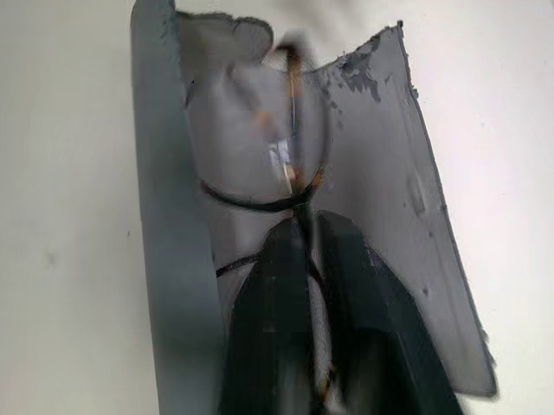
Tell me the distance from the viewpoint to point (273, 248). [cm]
Looks like 8 cm.
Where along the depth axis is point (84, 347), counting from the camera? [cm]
10 cm or so.
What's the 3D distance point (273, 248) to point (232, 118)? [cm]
Estimated: 6 cm.
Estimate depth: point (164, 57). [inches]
It's 4 in away.
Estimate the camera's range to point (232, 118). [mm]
Looks like 117 mm.
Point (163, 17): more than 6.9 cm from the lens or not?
Yes
